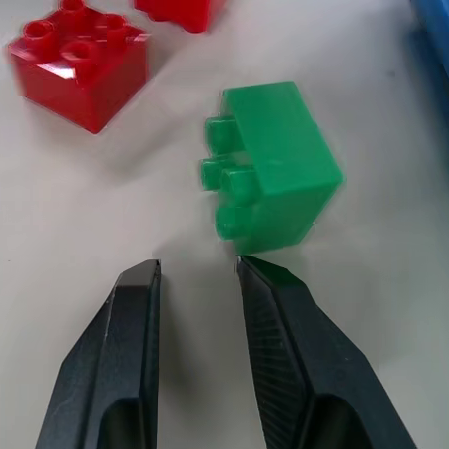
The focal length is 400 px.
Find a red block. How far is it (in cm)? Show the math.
Position in the image: (79, 59)
Edge pixels: (23, 29), (137, 90)
Size in pixels = √((137 − 23)² + (90 − 29)²) = 129 px
True size ≈ 3.7 cm
Distance from the camera = focal length × true size ÷ size in pixels = 400 × 3.7 ÷ 129 = 11.5 cm
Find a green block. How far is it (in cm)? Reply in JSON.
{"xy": [272, 170], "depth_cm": 8.7}
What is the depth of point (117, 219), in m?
0.11
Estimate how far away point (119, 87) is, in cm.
12.1
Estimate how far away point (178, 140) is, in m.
0.12
